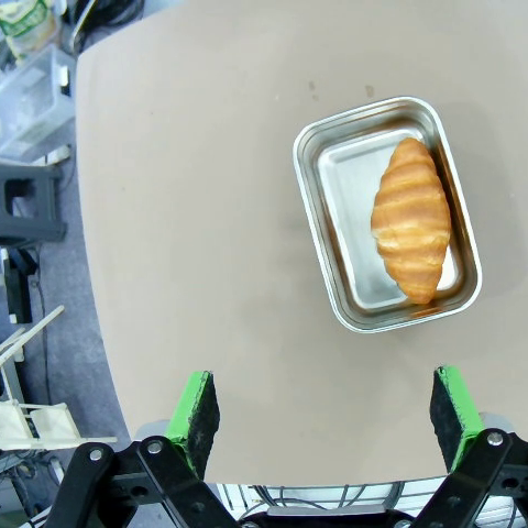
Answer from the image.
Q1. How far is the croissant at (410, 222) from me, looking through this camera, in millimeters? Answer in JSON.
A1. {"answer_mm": 322}

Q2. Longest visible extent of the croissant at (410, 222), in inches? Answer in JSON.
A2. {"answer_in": 5.7}

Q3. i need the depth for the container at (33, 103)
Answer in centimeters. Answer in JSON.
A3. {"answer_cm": 150.0}

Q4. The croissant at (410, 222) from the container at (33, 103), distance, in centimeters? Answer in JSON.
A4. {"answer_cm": 201.4}

